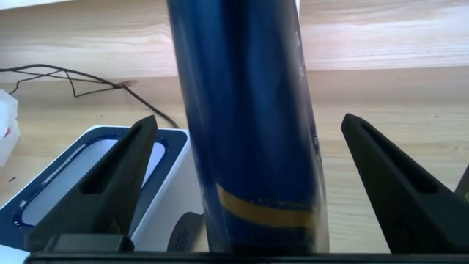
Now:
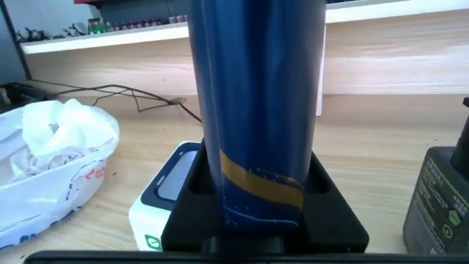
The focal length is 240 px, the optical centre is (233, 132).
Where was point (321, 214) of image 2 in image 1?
on the gripper
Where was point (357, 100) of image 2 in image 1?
[337, 76]
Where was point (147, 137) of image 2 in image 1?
[77, 127]
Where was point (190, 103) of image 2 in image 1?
[141, 86]
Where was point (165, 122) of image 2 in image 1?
[105, 109]
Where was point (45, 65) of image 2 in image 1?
out of view
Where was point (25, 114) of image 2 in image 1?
out of view
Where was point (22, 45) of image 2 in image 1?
out of view
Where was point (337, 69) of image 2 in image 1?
[315, 40]
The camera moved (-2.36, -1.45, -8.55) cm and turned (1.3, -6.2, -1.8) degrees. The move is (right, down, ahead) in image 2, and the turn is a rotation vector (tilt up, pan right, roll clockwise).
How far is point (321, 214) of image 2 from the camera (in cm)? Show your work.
Same point in image 1: it moves with the camera, so can't triangulate
Depth ≈ 7.1 cm
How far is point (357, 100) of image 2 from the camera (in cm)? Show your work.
Same point in image 1: (337, 76)
Lens distortion: small
With the camera's turn undone = (337, 76) rotated by (-1.3, 6.2, 1.8) degrees = (371, 83)
Shift in y = 83 - 100 = -17 px
Pixels from centre = 83 - 132 = -49 px
Depth = (focal length × move down - pixels from centre × move ahead) / shift = (240 × (-1.45) - (-49) × (-8.55)) / (-17) = (-348 - 418.95) / (-17) = -766.95 / (-17) = 45.1 cm
